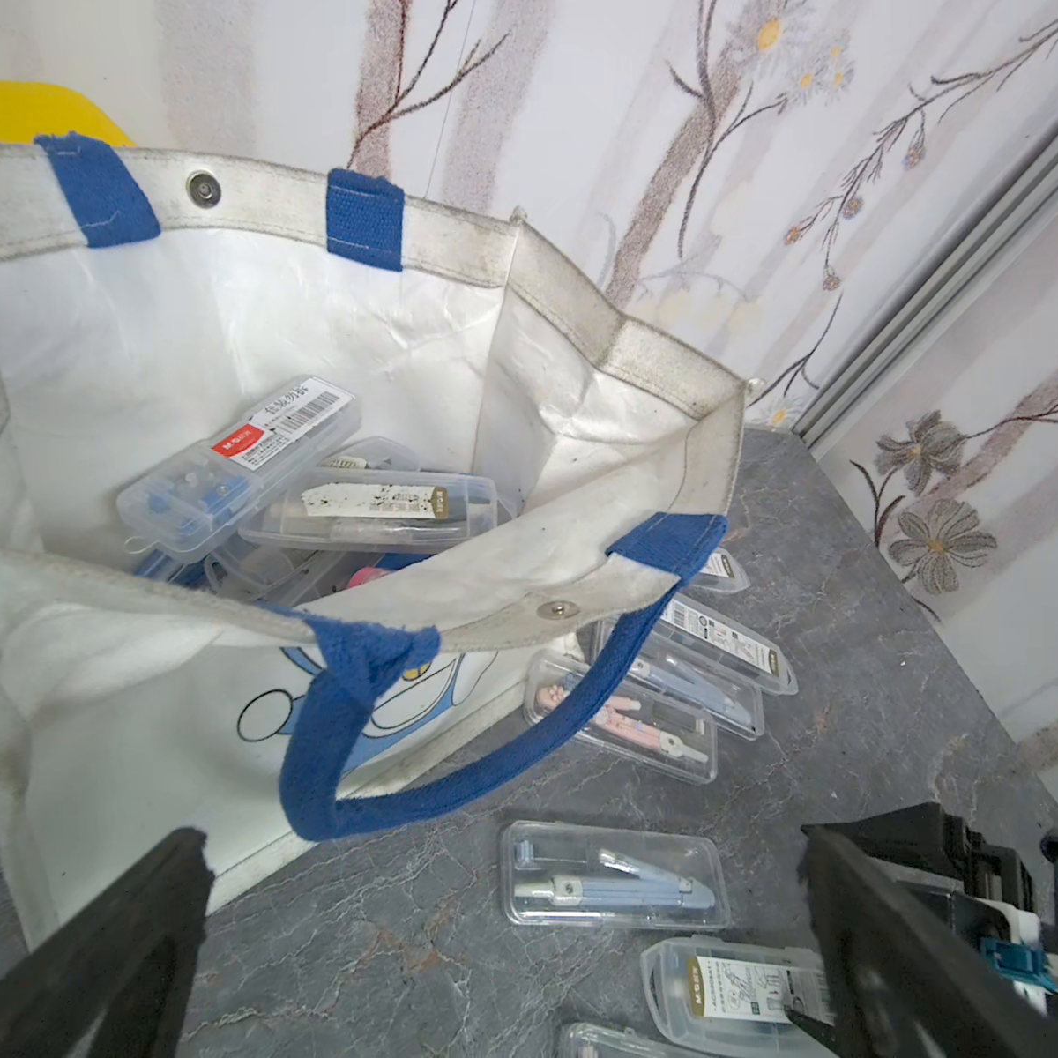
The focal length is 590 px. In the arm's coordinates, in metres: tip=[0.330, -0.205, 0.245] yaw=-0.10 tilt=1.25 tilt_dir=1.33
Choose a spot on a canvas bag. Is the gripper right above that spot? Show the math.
Canvas bag: pixel (122, 339)
Where the gripper would land: (289, 1015)
Error right in the picture ≈ -0.131 m
Error up in the picture ≈ 0.180 m
Picture right, in the arm's axes = (cos(yaw), sin(yaw)) = (cos(-0.10), sin(-0.10)) = (0.995, -0.100)
Picture up, in the arm's axes = (-sin(yaw), cos(yaw)) = (0.100, 0.995)
Move = error right * picture right + error up * picture up = -0.131 * (0.995, -0.100) + 0.180 * (0.100, 0.995) = (-0.112, 0.192) m
Goal = tip + move = (0.330, -0.205) + (-0.112, 0.192) = (0.218, -0.013) m
Length of the move = sqrt((-0.112)^2 + 0.192^2) = 0.222 m
Lined up (within 0.02 m)? 0.222 >= 0.02, so no
